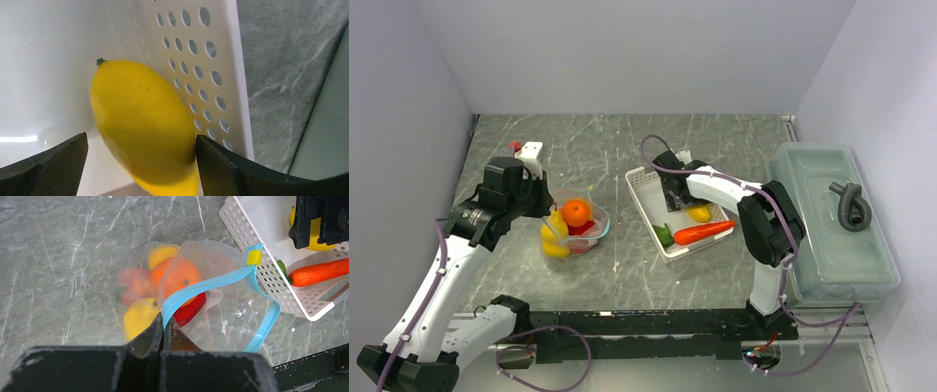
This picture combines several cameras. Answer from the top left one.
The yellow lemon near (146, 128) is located 35 millimeters from the end effector's fingertips.
